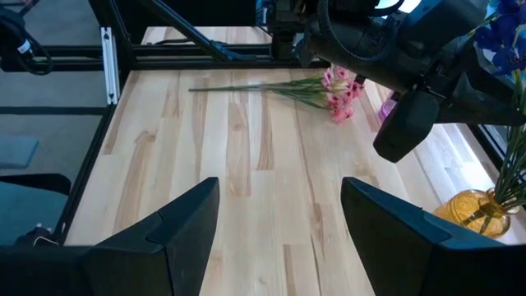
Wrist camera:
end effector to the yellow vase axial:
19.0 centimetres
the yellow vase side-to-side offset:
right by 25.7 centimetres
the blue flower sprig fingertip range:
25.6 centimetres
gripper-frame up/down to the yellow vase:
down by 13.9 centimetres
